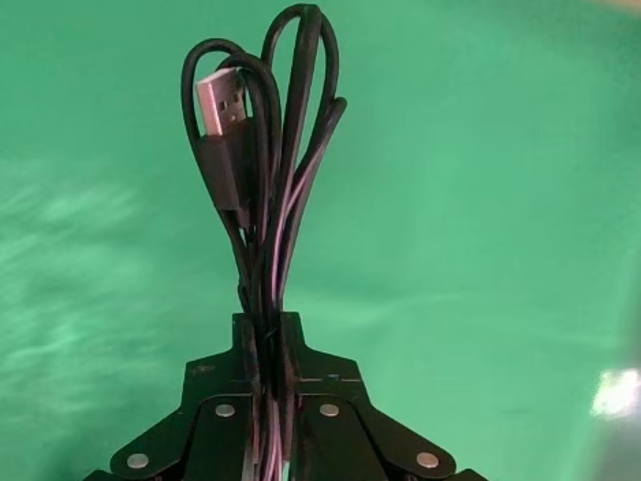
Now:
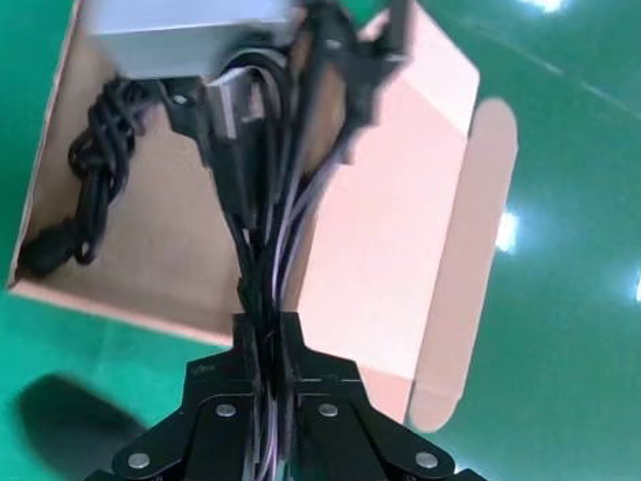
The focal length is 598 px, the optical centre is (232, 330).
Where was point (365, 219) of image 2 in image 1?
out of view
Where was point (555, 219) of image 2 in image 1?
out of view
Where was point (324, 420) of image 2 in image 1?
on the gripper
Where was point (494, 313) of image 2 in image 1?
out of view
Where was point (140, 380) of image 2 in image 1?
[526, 35]
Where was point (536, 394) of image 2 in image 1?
out of view
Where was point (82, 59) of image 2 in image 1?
out of view
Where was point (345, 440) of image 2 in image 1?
on the gripper
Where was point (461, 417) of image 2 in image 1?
out of view
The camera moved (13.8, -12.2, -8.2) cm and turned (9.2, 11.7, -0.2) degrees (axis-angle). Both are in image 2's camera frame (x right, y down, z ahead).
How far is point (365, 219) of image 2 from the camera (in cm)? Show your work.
Same point in image 1: out of view, so can't triangulate
Depth by eye ≈ 45.5 cm
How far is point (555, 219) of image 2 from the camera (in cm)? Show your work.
Same point in image 1: out of view, so can't triangulate
Depth by eye ≈ 55.4 cm
